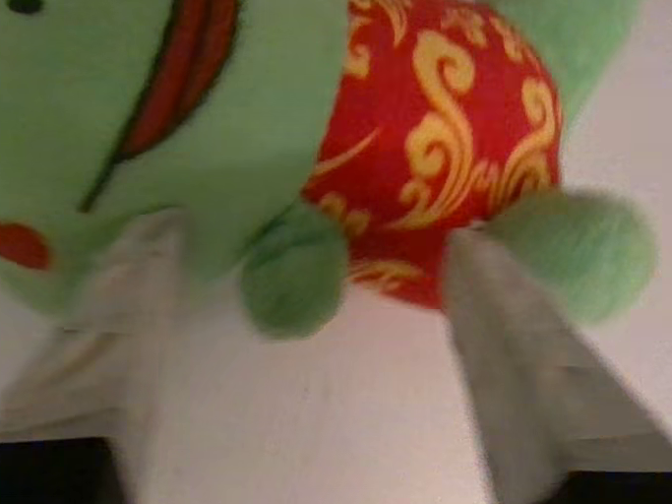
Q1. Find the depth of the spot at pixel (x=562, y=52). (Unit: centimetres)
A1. 16.7

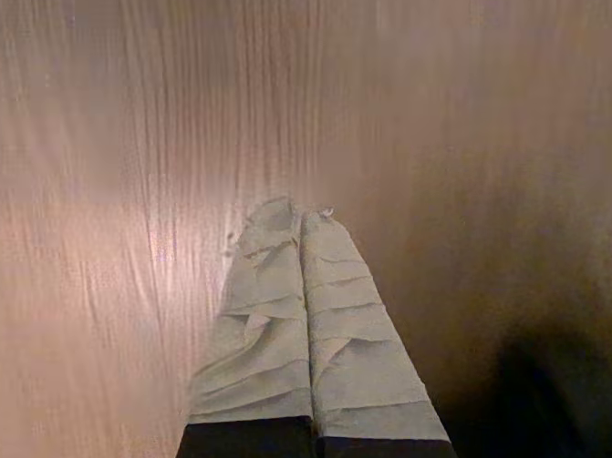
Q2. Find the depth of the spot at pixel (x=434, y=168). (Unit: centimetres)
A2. 45.6

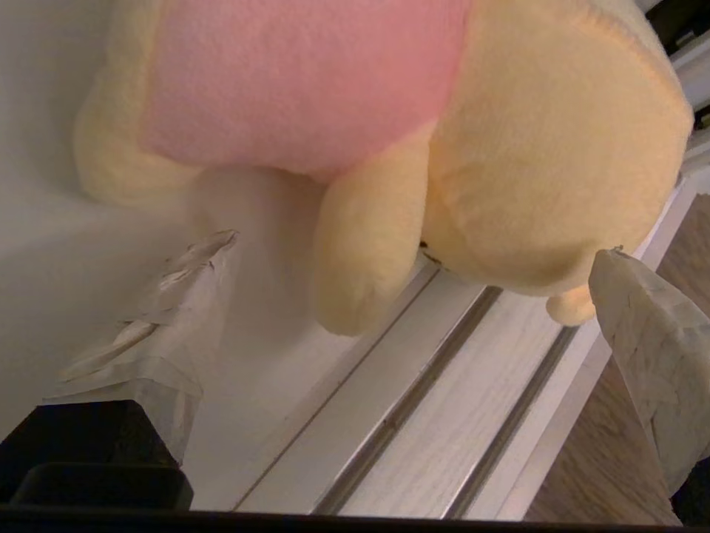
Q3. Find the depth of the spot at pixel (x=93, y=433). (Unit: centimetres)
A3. 7.5

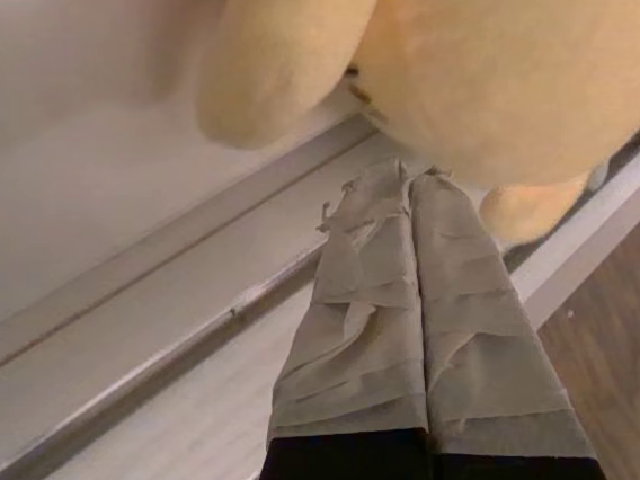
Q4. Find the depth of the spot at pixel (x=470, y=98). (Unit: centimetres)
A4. 15.6

